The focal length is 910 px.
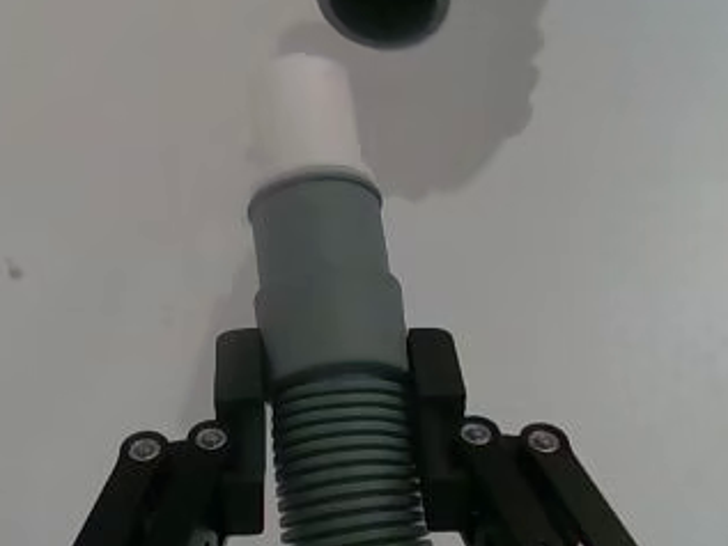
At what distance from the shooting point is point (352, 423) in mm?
149

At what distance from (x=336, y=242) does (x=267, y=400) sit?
30 millimetres

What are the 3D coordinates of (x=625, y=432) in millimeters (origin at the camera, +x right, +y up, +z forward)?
(75, -46, 265)

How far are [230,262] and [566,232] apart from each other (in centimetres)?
11.0

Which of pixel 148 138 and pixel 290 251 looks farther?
pixel 148 138

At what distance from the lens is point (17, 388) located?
28.2 centimetres

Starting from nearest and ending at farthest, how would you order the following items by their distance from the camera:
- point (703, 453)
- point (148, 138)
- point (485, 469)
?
point (485, 469), point (703, 453), point (148, 138)

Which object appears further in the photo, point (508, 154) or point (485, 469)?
point (508, 154)

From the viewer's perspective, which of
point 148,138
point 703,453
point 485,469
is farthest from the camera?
point 148,138

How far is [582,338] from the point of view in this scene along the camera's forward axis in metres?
0.279

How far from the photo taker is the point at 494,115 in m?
0.320

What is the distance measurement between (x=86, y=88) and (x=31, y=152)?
0.111 feet

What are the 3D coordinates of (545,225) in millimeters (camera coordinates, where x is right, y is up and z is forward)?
(59, 15, 299)

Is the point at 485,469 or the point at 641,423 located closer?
the point at 485,469

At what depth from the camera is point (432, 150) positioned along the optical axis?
0.312 metres

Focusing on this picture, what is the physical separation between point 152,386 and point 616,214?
160 mm

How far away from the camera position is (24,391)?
0.282 m

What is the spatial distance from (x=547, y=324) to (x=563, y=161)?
63 mm

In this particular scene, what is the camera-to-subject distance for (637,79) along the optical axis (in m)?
0.330

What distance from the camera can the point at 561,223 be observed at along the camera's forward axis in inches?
11.81

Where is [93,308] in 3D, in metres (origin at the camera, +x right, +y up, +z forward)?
(-0.089, -0.012, 0.293)

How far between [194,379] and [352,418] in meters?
0.138

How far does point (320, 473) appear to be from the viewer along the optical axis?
0.479 ft
